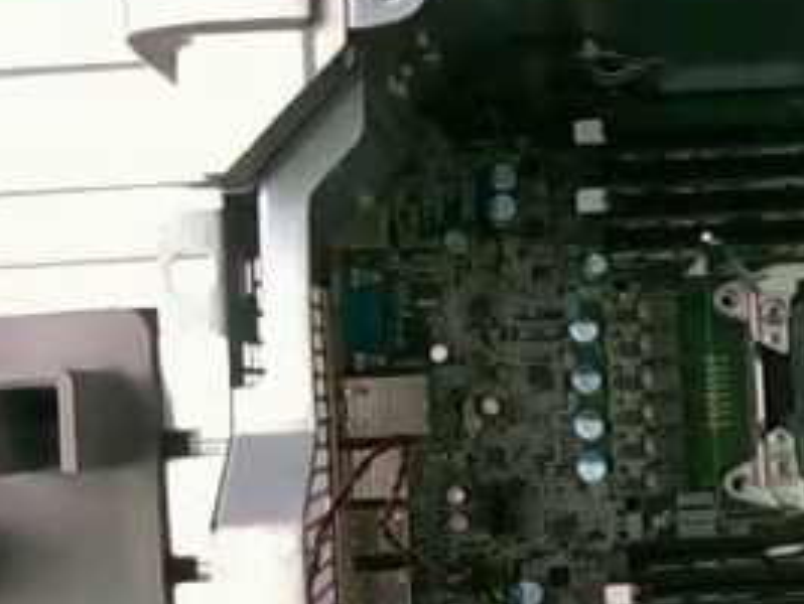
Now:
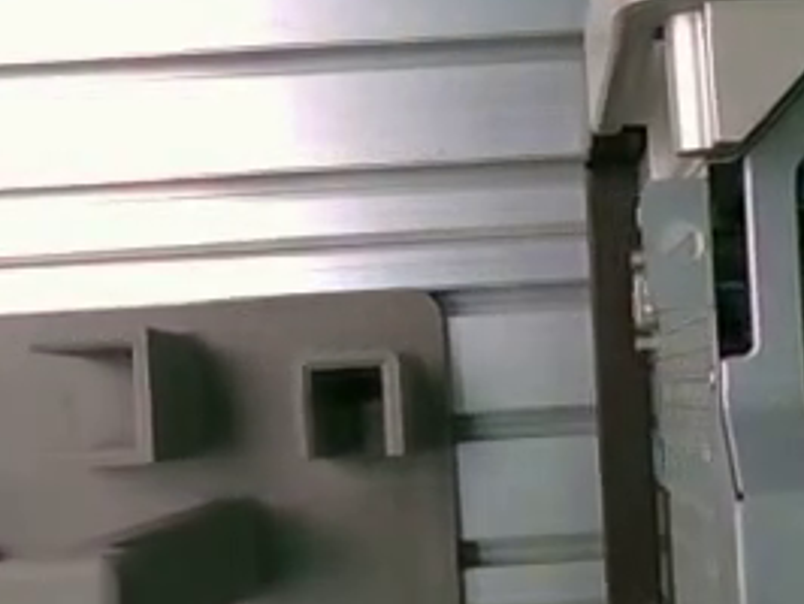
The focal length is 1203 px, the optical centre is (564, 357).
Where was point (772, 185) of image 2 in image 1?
[284, 215]
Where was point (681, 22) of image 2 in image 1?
[181, 55]
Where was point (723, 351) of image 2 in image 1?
[234, 383]
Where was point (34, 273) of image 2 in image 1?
out of view
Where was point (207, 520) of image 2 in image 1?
out of view
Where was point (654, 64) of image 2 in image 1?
hidden
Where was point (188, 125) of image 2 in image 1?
out of view
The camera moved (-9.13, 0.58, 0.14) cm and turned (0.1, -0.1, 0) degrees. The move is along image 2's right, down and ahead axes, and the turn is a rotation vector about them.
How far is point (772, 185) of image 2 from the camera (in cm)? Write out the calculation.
Same point in image 1: (284, 215)
Lens distortion: small
With the camera's turn undone = (284, 215) rotated by (-0.1, 0.1, 0) degrees = (286, 217)
Shift in x = 286 - 772 = -486 px
Pixels from centre = 286 - 564 = -278 px
Depth = (focal length × move right - pixels from centre × move ahead) / shift = (1203 × (-9.13) - (-278) × 0.14) / (-486) = (-10983.39 - (-38.92)) / (-486) = -10944.47 / (-486) = 22.5 cm
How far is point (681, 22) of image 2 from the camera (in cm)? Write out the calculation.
Same point in image 1: (181, 55)
Lens distortion: small
With the camera's turn undone = (181, 55) rotated by (-0.1, 0.1, 0) degrees = (183, 57)
Shift in x = 183 - 681 = -498 px
Pixels from centre = 183 - 564 = -381 px
Depth = (focal length × move right - pixels from centre × move ahead) / shift = (1203 × (-9.13) - (-381) × 0.14) / (-498) = (-10983.39 - (-53.34)) / (-498) = -10930.05 / (-498) = 21.9 cm
